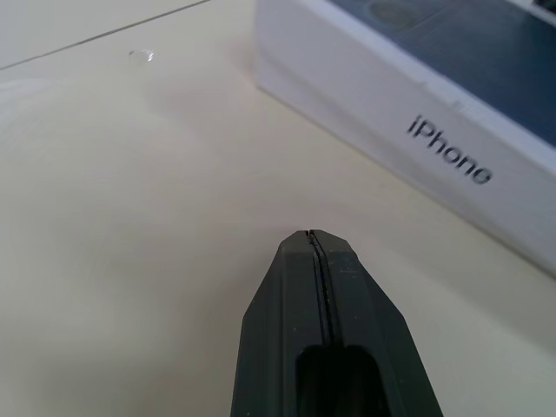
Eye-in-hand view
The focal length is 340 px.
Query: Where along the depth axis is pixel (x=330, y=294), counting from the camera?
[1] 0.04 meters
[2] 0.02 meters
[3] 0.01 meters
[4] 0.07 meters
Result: 4
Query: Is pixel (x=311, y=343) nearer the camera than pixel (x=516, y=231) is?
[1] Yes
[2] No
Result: 1
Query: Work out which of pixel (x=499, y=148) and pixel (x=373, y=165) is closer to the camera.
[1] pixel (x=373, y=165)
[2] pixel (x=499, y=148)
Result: 2
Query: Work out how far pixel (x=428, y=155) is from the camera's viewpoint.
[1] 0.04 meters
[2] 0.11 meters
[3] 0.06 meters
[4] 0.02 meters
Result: 2
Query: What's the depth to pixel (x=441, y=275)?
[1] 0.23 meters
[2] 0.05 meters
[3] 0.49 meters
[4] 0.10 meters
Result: 4
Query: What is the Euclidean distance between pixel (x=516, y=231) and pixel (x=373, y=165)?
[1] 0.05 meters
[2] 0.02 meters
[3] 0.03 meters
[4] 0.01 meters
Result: 1
